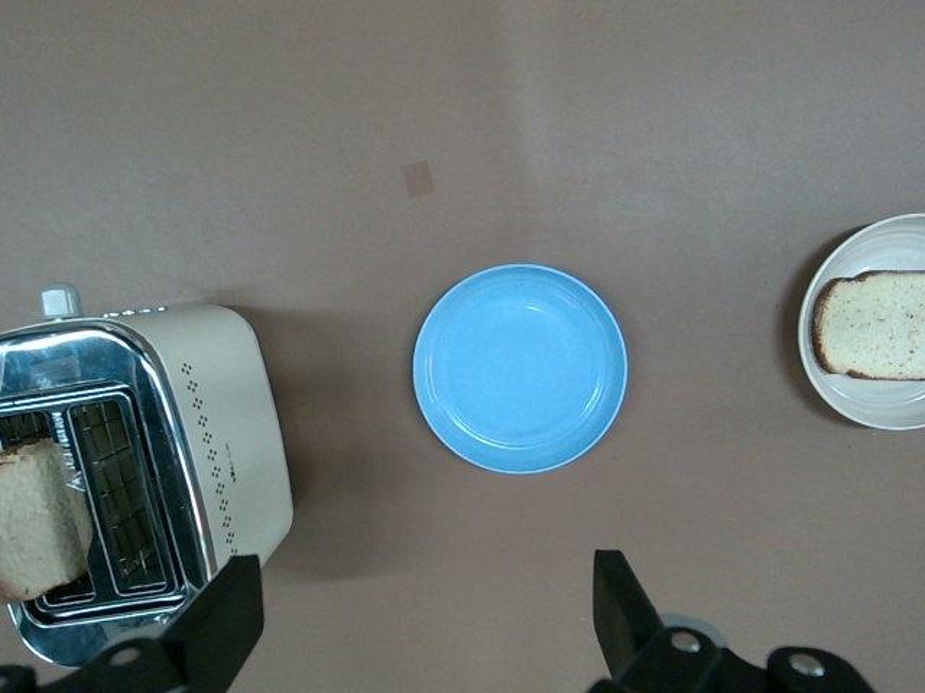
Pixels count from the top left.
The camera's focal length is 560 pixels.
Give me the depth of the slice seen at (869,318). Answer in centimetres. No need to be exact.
I'd estimate 51 cm.

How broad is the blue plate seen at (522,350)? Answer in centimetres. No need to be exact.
Around 20 cm, I'd say.

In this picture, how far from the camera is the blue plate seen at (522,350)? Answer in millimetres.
It's 533 mm away.

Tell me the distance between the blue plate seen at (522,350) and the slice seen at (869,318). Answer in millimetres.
That's roughly 320 mm.

